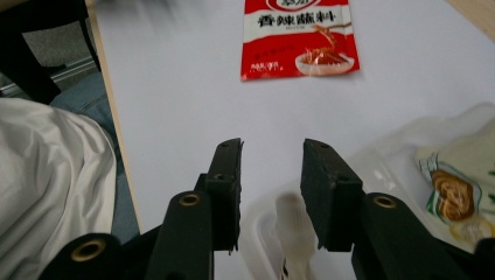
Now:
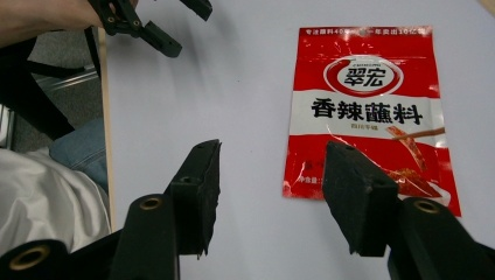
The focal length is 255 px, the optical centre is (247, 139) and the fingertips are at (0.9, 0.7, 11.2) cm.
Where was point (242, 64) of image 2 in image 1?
[204, 4]
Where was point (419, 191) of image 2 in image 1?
[333, 59]
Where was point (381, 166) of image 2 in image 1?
[306, 48]
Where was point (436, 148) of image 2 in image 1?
[345, 35]
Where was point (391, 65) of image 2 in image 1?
out of view
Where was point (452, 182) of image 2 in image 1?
[355, 53]
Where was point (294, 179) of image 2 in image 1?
[248, 68]
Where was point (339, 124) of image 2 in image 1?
[277, 29]
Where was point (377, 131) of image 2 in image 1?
[304, 29]
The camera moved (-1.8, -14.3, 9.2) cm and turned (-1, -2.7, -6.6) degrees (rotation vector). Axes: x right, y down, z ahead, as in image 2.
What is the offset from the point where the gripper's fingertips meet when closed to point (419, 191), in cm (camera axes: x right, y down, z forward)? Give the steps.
Match in image 1: (333, 59)
Lens distortion: small
Corrected for the turn = (333, 59) rotated by (1, 2.7, 6.6) degrees = (356, 64)
Shift in y = 64 - 191 = -127 px
Pixels from centre = 64 - 139 = -75 px
Depth = (focal length * move down - pixels from centre * move ahead) / shift = (255 * (-14.3) - (-75) * 9.2) / (-127) = (-3646.5 - (-690)) / (-127) = -2956.5 / (-127) = 23.3 cm
Right of the camera ≈ 15.9 cm
Down from the camera ≈ 4.8 cm
From the fingertips = (right, down, depth) - fingertips = (15.9, 4.8, 23.3) - (0.9, 0.7, 11.2) = (15.0, 4.1, 12.1) cm
Is that point where the fingertips would close? no
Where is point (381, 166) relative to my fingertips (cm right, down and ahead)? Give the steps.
Match in image 1: (306, 48)
Lens distortion: small
Corrected for the turn = (306, 48) rotated by (1, 2.7, 6.6) degrees = (330, 50)
Shift in y = 50 - 166 = -116 px
Pixels from centre = 50 - 139 = -89 px
Depth = (focal length * move down - pixels from centre * move ahead) / shift = (255 * (-14.3) - (-89) * 9.2) / (-116) = (-3646.5 - (-818.8)) / (-116) = -2827.7 / (-116) = 24.4 cm
Right of the camera = (x - centre x) * depth / focal length = (381 - 247) * 24.4 / 255 = 12.8 cm
Down from the camera = (y - centre y) * depth / focal length = (166 - 139) * 24.4 / 255 = 2.6 cm
From the fingertips = (right, down, depth) - fingertips = (12.8, 2.6, 24.4) - (0.9, 0.7, 11.2) = (11.9, 1.9, 13.2) cm
Is that point where the fingertips would close? no
